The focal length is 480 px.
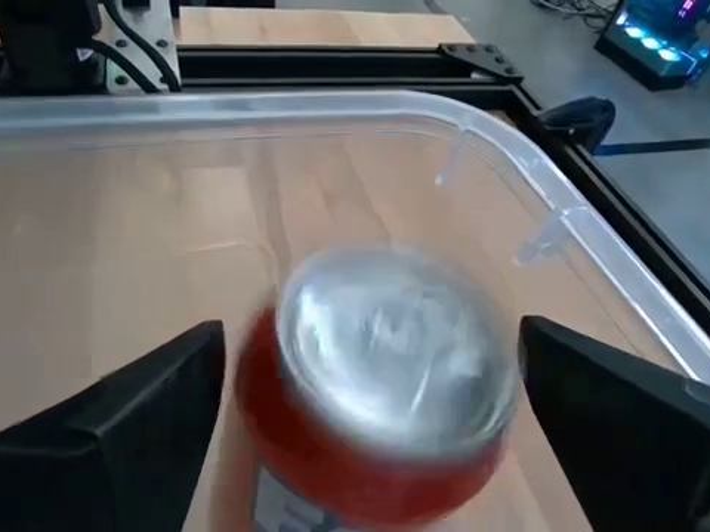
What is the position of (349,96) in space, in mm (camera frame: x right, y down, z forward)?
(-4, -124, 351)

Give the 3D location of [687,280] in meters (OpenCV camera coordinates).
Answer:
(0.198, 0.008, 0.298)

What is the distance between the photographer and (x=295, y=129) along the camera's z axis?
1.097 ft

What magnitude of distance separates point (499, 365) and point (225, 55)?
0.354 meters

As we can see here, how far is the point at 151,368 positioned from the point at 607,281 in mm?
278

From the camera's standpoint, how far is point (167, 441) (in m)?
0.075

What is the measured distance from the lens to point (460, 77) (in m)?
0.433

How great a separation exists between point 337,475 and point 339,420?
0.036 ft

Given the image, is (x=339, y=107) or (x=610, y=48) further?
(x=610, y=48)

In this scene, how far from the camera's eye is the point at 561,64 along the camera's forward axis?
2273 mm

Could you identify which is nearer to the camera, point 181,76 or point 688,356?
point 688,356

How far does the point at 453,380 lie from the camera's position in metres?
0.089

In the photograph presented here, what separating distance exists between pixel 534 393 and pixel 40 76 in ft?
1.143

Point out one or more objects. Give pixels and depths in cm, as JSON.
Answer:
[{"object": "red can", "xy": [372, 392], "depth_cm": 8.5}]

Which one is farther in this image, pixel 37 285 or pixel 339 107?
pixel 339 107

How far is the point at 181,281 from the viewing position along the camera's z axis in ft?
0.773

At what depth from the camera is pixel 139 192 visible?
268mm

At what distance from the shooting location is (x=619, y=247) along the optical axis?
0.307m
